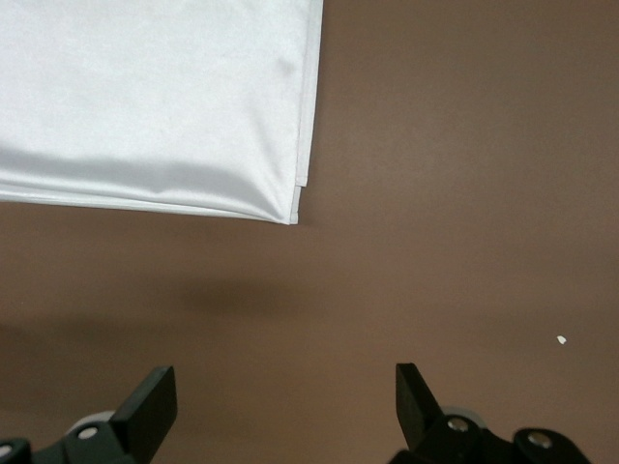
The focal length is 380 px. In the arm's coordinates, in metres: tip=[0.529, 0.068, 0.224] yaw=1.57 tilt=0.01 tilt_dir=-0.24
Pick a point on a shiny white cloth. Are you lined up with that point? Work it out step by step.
Shiny white cloth: pixel (153, 105)
Where the gripper would land: (299, 264)
Offset right in the image ≈ -0.139 m
Offset up in the image ≈ 0.159 m
Image right, in the arm's axes = (cos(yaw), sin(yaw)) = (cos(1.57), sin(1.57)) = (0.001, 1.000)
Image up, in the arm's axes = (-sin(yaw), cos(yaw)) = (-1.000, 0.001)
Move = offset right × image right + offset up × image up = -0.139 × (0.001, 1.000) + 0.159 × (-1.000, 0.001) = (-0.159, -0.139) m
Target = tip + move = (0.529, 0.068) + (-0.159, -0.139) = (0.370, -0.071) m
Distance to move = √((-0.159)² + (-0.139)²) = 0.211 m
Lined up (within 0.02 m)? 0.211 ≥ 0.02, so no
